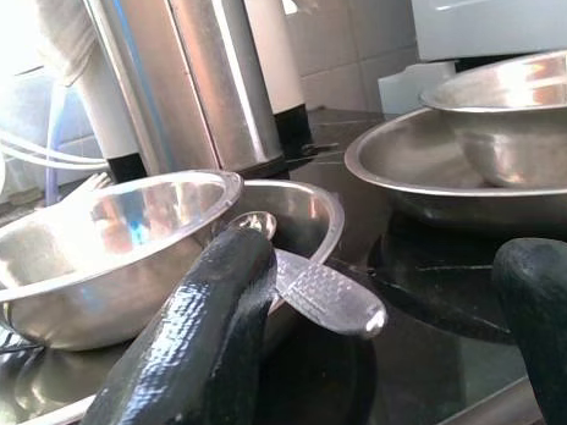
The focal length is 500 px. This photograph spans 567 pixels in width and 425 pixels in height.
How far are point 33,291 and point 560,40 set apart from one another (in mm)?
396

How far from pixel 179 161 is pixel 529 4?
306 millimetres

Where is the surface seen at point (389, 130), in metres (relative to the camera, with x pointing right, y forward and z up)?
(0.066, 0.306, 0.051)

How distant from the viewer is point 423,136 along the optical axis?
30.3cm

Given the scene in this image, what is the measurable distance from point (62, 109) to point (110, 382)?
1.820 ft

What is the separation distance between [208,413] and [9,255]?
19.9 centimetres

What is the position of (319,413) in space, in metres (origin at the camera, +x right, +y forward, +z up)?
(0.010, 0.132, -0.054)

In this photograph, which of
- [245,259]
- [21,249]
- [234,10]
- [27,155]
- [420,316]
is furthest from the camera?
[27,155]

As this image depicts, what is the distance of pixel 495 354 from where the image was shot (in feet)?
0.446

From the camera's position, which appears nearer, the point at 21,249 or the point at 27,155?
the point at 21,249

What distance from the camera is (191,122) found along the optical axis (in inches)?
14.83

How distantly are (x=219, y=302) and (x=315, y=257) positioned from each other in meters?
0.079

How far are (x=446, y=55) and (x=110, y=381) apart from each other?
0.515 meters

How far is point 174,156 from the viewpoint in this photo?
382mm

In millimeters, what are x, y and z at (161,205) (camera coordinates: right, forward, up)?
(-57, 241, 3)

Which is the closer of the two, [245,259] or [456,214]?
[245,259]

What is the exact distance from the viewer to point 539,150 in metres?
0.204

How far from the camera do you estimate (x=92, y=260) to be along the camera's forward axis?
0.236 metres

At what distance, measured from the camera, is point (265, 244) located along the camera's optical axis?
0.092m

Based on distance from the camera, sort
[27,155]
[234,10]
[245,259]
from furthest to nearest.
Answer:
[27,155]
[234,10]
[245,259]

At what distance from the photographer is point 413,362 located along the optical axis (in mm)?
141

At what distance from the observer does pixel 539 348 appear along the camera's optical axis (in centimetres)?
7.8

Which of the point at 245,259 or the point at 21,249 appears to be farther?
the point at 21,249
